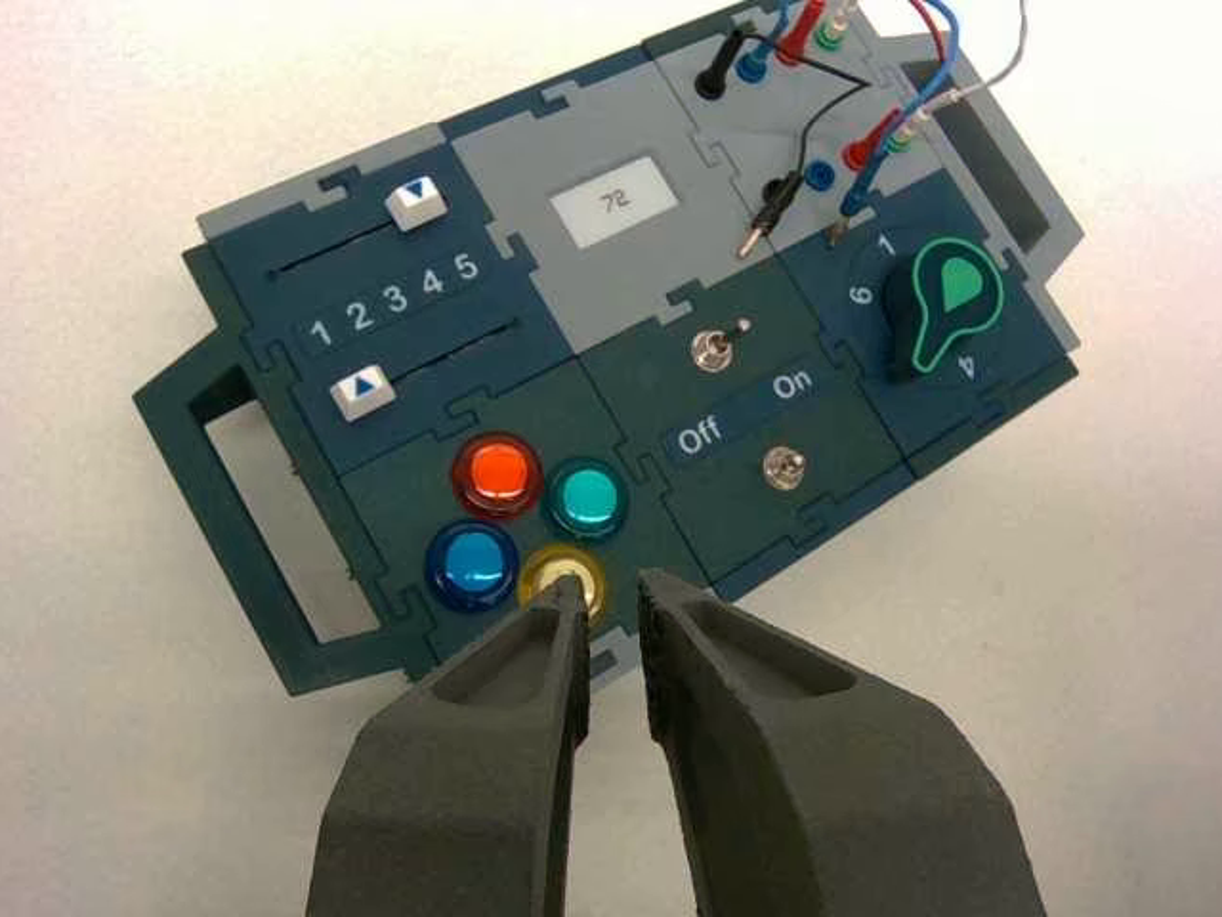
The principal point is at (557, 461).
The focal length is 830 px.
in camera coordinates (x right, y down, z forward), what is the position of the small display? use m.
(0.024, -0.103, 0.332)
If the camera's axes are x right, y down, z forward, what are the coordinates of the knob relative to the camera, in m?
(0.152, -0.064, 0.327)
